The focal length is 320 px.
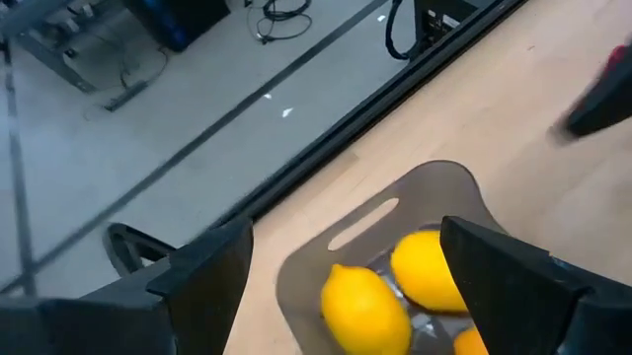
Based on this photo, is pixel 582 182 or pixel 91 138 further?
pixel 91 138

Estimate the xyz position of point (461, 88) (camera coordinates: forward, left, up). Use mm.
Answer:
(315, -142, 92)

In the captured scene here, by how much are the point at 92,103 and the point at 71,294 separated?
51.62 inches

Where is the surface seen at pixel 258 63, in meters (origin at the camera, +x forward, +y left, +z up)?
(1.840, 0.348, 0.678)

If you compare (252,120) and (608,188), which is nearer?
(608,188)

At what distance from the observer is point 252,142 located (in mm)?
1551

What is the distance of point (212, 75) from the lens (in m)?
1.906

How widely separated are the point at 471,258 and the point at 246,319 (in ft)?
0.738

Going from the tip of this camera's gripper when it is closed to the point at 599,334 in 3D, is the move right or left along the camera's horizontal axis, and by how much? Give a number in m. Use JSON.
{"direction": "right", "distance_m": 0.038}

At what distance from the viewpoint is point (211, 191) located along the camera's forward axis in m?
1.475

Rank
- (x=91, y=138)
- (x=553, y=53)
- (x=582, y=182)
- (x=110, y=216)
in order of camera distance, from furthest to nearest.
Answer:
1. (x=91, y=138)
2. (x=110, y=216)
3. (x=553, y=53)
4. (x=582, y=182)

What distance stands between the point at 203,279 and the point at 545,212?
260mm

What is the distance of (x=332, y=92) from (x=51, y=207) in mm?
1634

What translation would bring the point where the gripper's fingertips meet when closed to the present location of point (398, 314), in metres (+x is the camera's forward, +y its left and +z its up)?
(0.089, -0.040, -0.064)

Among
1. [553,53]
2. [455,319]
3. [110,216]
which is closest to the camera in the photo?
[455,319]

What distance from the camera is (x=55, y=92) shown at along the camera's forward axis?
2319 mm

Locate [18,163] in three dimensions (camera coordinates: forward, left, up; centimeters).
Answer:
(201.9, 191.5, 11.4)

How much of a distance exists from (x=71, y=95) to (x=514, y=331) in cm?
287.7

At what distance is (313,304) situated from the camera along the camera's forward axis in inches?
8.47

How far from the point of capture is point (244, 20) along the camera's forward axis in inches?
83.10

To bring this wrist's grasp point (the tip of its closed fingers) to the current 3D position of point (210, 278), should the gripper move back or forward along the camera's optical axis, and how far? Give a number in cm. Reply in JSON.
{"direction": "back", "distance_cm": 3.5}

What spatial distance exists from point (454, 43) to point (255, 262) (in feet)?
0.956

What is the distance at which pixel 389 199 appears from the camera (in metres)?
0.219

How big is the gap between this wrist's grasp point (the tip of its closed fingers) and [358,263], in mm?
145

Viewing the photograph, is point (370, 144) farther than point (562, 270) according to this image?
Yes

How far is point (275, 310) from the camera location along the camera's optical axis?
263 millimetres

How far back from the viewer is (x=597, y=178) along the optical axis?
24.1cm
